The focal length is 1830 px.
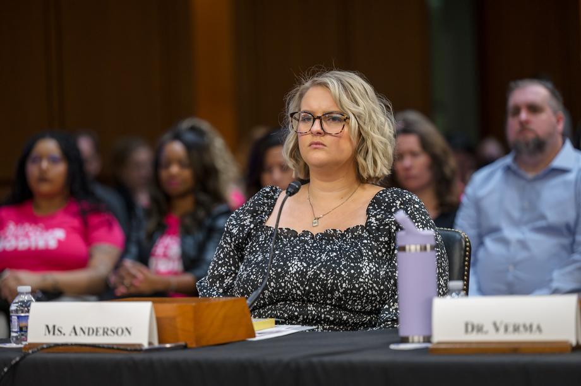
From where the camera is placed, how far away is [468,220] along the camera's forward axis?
26.0 ft

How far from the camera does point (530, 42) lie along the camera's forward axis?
54.5 feet

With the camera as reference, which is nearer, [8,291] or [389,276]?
[389,276]

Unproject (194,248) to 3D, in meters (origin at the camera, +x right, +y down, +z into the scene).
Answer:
(-0.44, 0.25, 8.31)

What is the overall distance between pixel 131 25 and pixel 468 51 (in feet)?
13.1

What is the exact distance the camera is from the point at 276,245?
16.8ft

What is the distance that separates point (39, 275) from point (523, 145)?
2.16 m

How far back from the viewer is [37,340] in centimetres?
363

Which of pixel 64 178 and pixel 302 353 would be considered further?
pixel 64 178

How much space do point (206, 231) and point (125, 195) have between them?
472 cm

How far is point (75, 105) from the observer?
14484 mm

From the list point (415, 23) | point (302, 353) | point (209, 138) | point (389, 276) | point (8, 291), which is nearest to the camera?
point (302, 353)

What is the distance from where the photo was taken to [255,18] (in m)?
15.1

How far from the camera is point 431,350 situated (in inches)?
122

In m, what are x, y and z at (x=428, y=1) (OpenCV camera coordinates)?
(1.17, -1.62, 15.45)

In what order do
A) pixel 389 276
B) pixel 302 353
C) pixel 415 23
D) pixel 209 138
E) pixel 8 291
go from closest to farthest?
pixel 302 353, pixel 389 276, pixel 8 291, pixel 209 138, pixel 415 23

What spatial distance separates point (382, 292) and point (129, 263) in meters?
3.22

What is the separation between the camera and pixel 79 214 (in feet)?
28.0

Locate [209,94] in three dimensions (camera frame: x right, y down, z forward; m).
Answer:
(-0.60, -0.73, 13.55)

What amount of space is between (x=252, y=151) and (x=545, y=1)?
8.03 metres

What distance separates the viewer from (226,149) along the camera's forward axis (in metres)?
9.30

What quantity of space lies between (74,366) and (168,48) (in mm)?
11369
